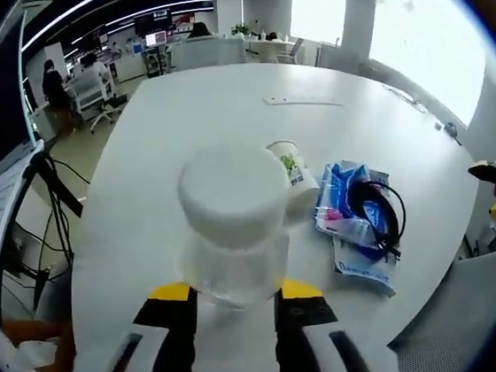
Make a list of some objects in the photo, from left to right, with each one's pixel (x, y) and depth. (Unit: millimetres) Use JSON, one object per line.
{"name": "white office chair", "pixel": [192, 53], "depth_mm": 805}
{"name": "white power strip", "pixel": [275, 100], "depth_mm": 475}
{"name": "white office chair", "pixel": [290, 58], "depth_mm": 2169}
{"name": "white paper cup", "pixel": [304, 190], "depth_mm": 206}
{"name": "blue plastic package", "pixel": [334, 216], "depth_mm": 213}
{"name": "black coiled cable", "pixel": [360, 192], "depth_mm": 233}

